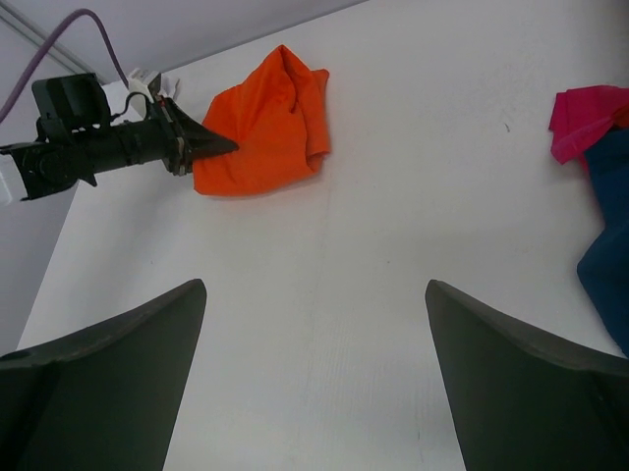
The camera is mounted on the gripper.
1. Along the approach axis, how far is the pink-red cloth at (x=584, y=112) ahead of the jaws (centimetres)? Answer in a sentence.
Depth-wise, along the approach, the pink-red cloth at (x=584, y=112) lies in front of the fingers by 25.7 cm.
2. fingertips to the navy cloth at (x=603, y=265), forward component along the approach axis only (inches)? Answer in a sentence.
Looking down the gripper's axis, the fingertips are behind the navy cloth at (x=603, y=265) by 4.0 in.
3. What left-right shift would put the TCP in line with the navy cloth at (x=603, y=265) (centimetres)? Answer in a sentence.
The sideways correction needed to align the end effector with the navy cloth at (x=603, y=265) is 23.7 cm right.
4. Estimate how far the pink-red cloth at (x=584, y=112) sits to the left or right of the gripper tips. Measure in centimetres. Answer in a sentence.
The arm's lateral step to align the jaws with the pink-red cloth at (x=584, y=112) is 26.8 cm right.
